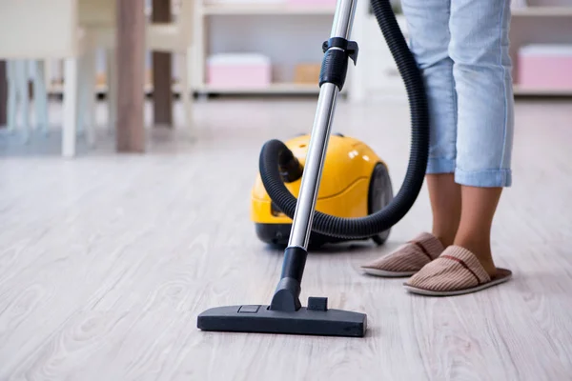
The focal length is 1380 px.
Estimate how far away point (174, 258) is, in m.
2.88
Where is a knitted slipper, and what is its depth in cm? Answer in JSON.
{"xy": [454, 275], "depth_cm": 258.4}
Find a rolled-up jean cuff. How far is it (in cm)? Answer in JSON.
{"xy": [484, 178], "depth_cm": 261.6}
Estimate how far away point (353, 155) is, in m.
2.98
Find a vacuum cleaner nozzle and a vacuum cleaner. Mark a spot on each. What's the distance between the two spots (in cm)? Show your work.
Vacuum cleaner nozzle: at (285, 320), depth ≈ 232.0 cm
Vacuum cleaner: at (335, 193), depth ≈ 291.2 cm
Gap in the image plane ≈ 23.7 cm
Depth gap = 291.2 - 232.0 = 59.2 cm
Distance = √(gap in the image plane² + depth gap²) = √(23.7² + 59.2²) = 63.8 cm
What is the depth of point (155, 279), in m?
2.69
